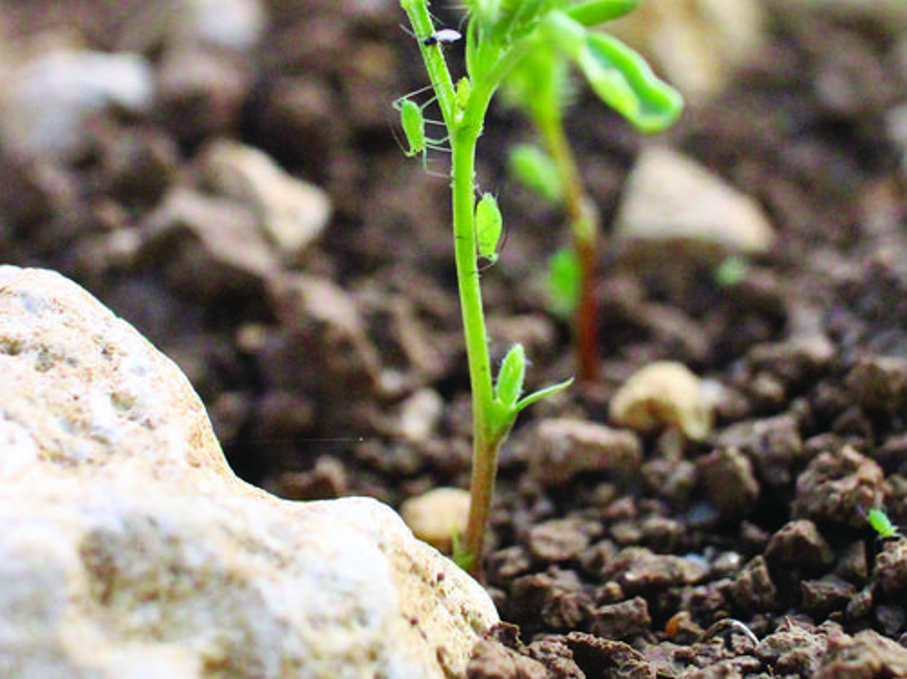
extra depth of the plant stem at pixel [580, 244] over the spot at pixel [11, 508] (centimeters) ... 6
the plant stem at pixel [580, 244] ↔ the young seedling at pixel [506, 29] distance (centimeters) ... 5
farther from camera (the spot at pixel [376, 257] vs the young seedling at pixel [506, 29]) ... spot at pixel [376, 257]
